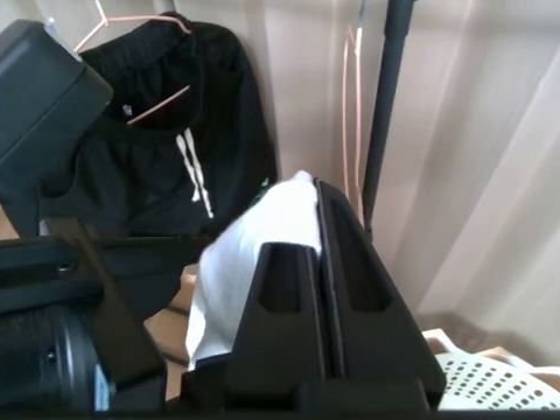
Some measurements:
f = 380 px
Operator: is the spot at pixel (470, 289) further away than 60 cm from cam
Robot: yes
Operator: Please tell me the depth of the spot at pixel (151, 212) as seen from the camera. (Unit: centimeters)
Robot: 64.1
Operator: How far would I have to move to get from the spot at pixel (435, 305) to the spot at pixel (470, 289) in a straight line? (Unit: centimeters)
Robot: 13.0
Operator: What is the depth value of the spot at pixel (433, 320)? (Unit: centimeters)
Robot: 125.2
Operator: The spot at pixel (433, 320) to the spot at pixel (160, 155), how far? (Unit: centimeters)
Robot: 106.2
